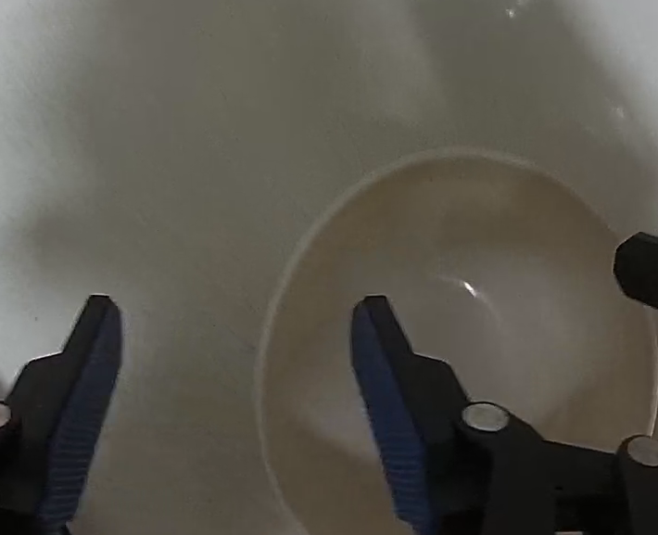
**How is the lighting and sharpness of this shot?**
Dim and somewhat soft, with a few bright reflections.

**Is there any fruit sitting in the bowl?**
No, it's empty.

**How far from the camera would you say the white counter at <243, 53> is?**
Around 19.9 cm.

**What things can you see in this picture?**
A pale bowl on a light, shiny surface, with black and blue gripper fingers and another dark object at the right edge.

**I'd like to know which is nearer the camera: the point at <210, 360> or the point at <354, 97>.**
The point at <210, 360>.

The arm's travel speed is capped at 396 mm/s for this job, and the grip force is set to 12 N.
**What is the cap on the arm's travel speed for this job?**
The arm's travel speed is capped at 396 mm/s.

